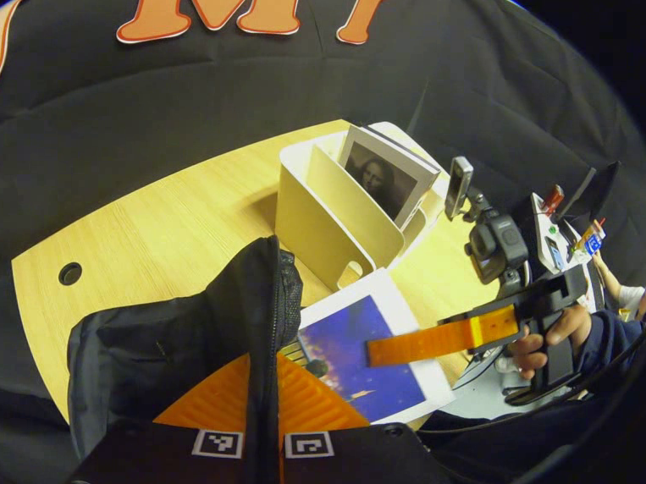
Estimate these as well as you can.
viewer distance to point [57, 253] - 356 mm
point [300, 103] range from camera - 672 mm
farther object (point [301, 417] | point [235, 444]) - Point [301, 417]
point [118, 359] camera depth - 252 mm
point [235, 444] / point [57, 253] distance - 596 mm
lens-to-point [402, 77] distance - 841 mm
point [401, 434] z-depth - 64 mm
